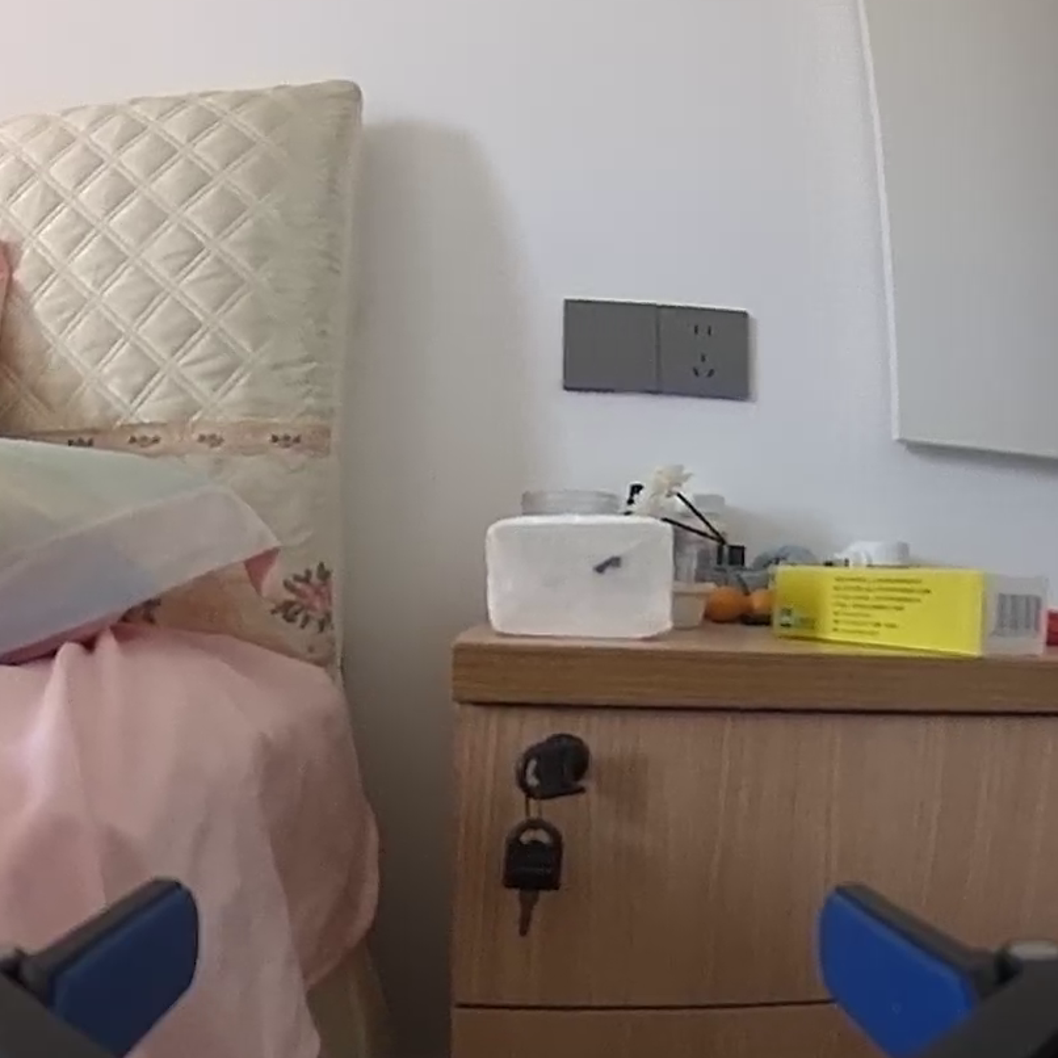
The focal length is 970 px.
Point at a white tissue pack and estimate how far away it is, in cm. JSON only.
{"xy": [563, 576], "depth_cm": 47.0}
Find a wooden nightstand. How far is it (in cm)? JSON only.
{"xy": [1023, 801], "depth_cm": 43.7}
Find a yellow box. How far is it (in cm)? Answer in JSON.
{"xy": [957, 612], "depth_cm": 42.9}
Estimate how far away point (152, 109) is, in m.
0.72
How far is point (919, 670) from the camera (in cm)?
42.1
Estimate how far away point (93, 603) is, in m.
0.46
